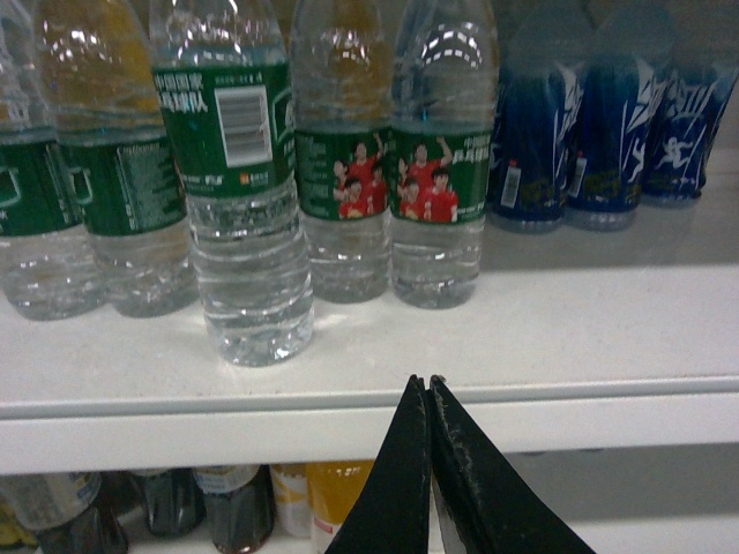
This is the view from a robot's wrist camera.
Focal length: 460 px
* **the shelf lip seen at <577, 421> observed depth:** 10 in.
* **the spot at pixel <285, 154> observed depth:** 9 in.
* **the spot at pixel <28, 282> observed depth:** 12 in.
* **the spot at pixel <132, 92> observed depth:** 10 in.
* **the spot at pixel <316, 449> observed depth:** 9 in.
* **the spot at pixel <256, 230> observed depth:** 9 in.
